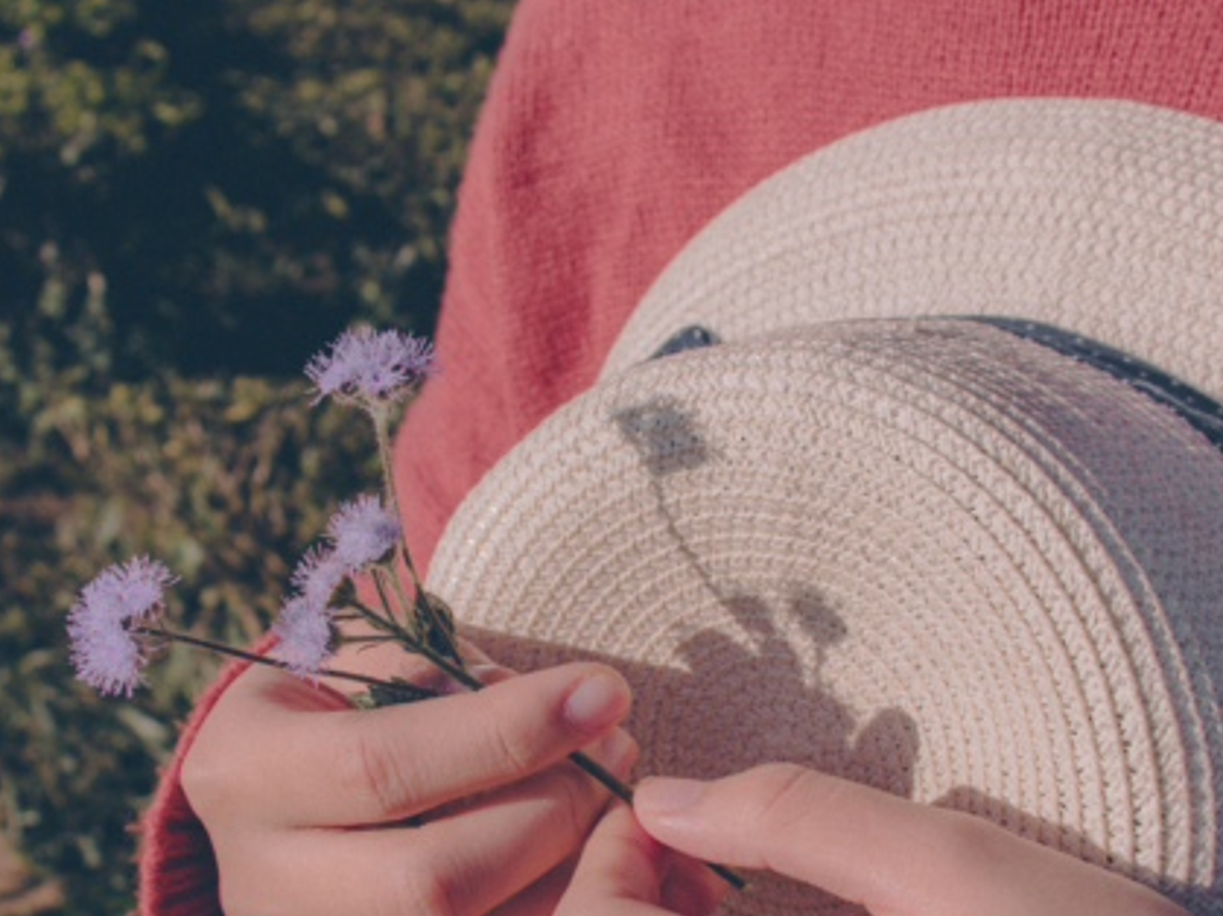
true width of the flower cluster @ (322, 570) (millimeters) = 72
